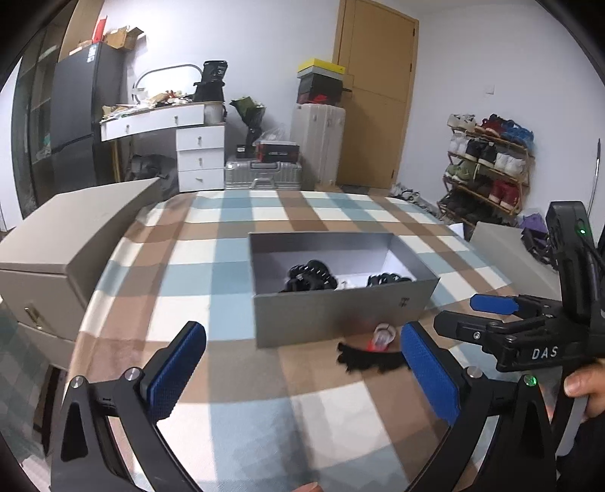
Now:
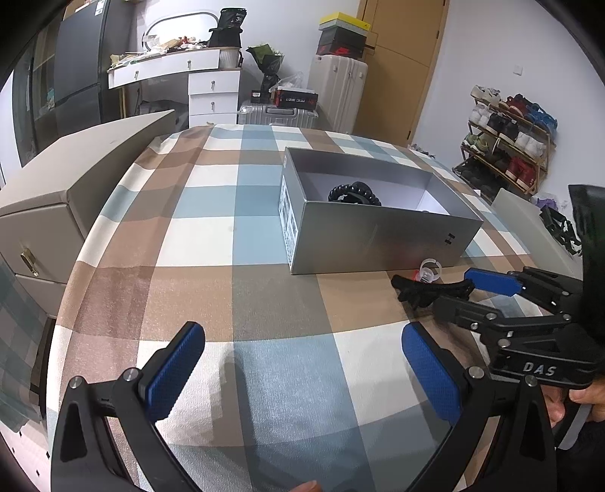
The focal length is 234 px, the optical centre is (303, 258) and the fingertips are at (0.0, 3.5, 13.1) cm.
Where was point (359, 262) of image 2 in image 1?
[316, 333]
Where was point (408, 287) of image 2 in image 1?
[352, 360]
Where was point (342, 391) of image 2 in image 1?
[300, 443]
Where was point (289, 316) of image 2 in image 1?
[254, 384]
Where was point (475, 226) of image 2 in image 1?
[429, 285]
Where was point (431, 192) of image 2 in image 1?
[393, 252]
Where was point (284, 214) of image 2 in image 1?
[250, 294]
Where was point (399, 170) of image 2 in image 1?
[359, 237]
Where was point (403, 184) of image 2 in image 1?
[365, 249]
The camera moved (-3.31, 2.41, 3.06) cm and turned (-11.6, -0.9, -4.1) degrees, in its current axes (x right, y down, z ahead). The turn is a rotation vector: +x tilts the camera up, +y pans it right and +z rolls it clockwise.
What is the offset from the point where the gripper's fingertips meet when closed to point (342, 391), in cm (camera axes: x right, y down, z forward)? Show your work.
Same point in image 1: (300, 443)
Lens distortion: too large to triangulate
Estimated depth ~ 11.9 cm
Right of the camera ~ 2.3 cm
Down from the camera ~ 7.8 cm
Offset = (right, down, depth) - fingertips = (2.3, 7.8, 11.9) - (0.0, 3.5, 13.1) = (2.3, 4.3, -1.2) cm
Between the fingers? no
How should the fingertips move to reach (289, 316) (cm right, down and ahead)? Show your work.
Same point in image 1: (254, 384)
Lens distortion: too large to triangulate
Estimated depth ~ 15.1 cm
Right of the camera = (x - centre x) * depth / focal length = (289 - 303) * 15.1 / 234 = -0.9 cm
Down from the camera = (y - centre y) * depth / focal length = (316 - 258) * 15.1 / 234 = 3.7 cm
Offset = (right, down, depth) - fingertips = (-0.9, 3.7, 15.1) - (0.0, 3.5, 13.1) = (-0.9, 0.2, 2.0) cm
Between the fingers? no
